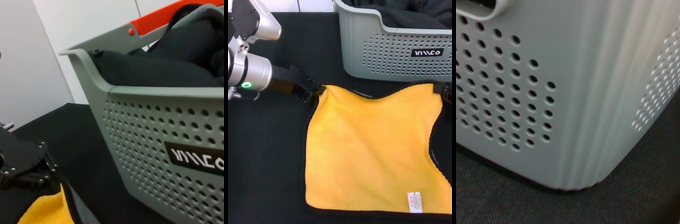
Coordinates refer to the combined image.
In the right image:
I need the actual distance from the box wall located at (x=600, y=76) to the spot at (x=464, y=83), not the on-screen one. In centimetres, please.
around 8.9 cm
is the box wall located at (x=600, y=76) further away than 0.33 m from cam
no
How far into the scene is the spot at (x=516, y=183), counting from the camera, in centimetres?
around 25.4 cm
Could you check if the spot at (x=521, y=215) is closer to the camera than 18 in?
yes
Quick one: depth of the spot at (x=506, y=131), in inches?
around 8.8 in
